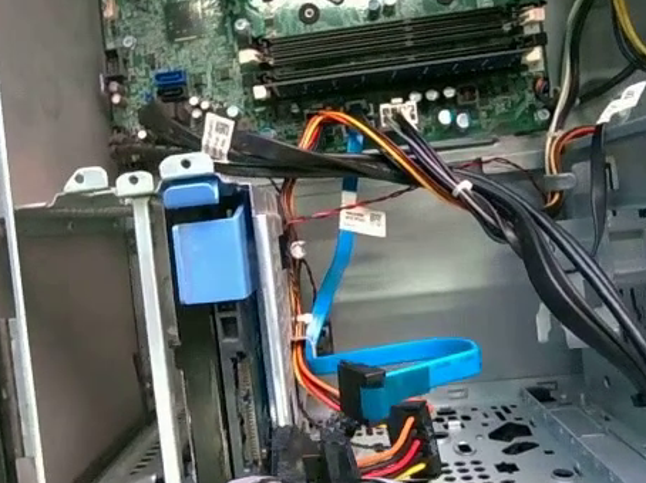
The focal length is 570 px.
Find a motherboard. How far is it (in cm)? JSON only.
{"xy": [263, 3], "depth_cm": 31.7}
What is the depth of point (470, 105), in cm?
30.4
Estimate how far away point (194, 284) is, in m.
0.181
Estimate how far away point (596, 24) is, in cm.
30.3
